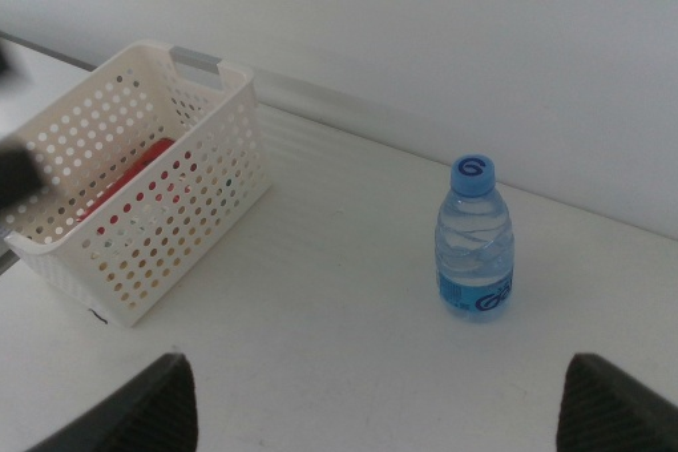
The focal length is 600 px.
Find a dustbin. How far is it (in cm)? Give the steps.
Position in the image: (188, 188)
Edges: (61, 96), (212, 245)
Size in pixels = sqrt((212 - 61)^2 + (245 - 96)^2) = 212 px
True size ≈ 21.7 cm
Depth = focal length * true size / size in pixels = 600 * 21.7 / 212 = 61.4 cm
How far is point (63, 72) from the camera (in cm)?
93.8
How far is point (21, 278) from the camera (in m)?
0.66
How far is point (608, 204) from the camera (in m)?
0.59
